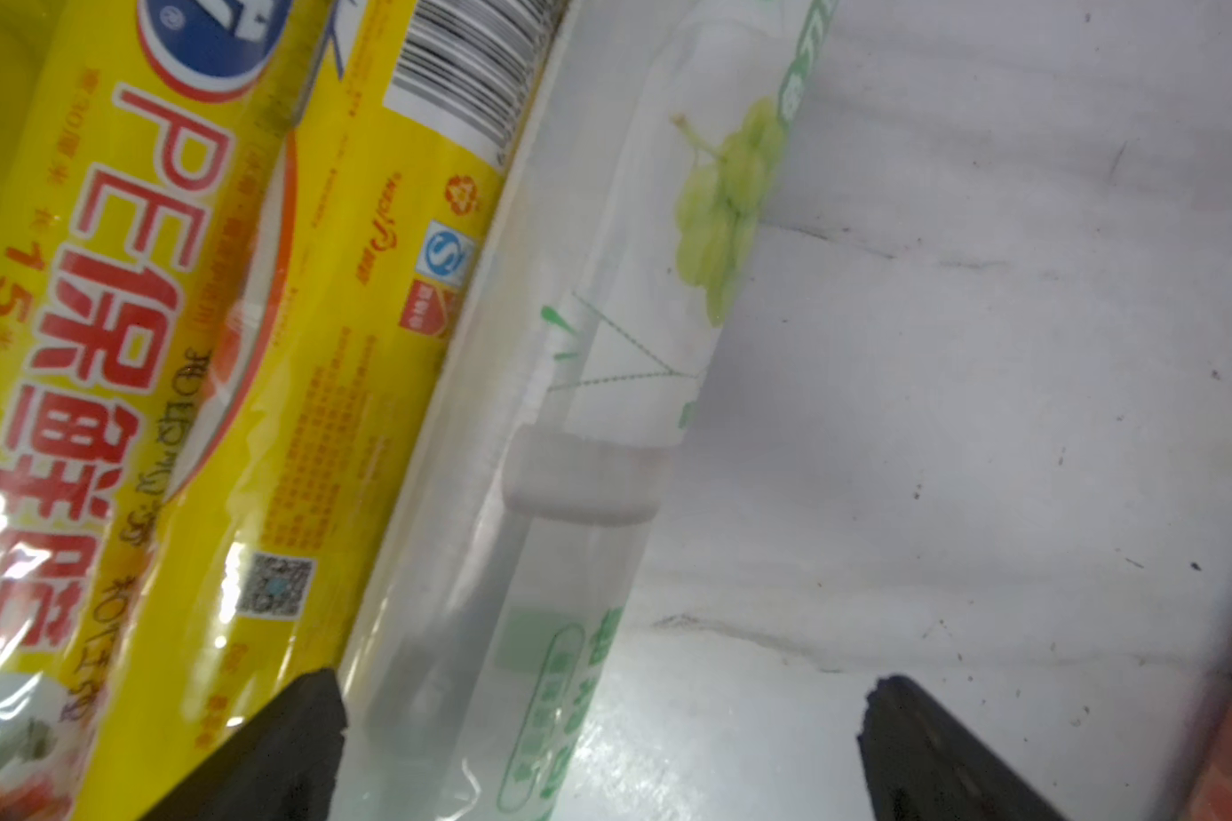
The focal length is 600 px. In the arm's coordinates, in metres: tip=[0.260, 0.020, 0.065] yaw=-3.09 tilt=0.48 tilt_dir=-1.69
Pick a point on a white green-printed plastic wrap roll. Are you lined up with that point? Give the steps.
White green-printed plastic wrap roll: at (584, 400)
Spot straight below the gripper: (608, 674)
Gap right in the image ≈ -0.005 m
Gap up in the image ≈ 0.045 m
Image right, in the arm's axes = (cos(yaw), sin(yaw)) = (cos(-3.09), sin(-3.09)) = (-0.999, -0.052)
Image up, in the arm's axes = (-sin(yaw), cos(yaw)) = (0.052, -0.999)
Move = gap right · image right + gap up · image up = -0.005 · (-0.999, -0.052) + 0.045 · (0.052, -0.999) = (0.007, -0.045) m
Goal = tip + move = (0.260, 0.020) + (0.007, -0.045) = (0.267, -0.025) m
Distance to move = √(0.007² + (-0.045)²) = 0.046 m
Lined up (within 0.02 m)? 0.046 ≥ 0.02, so no
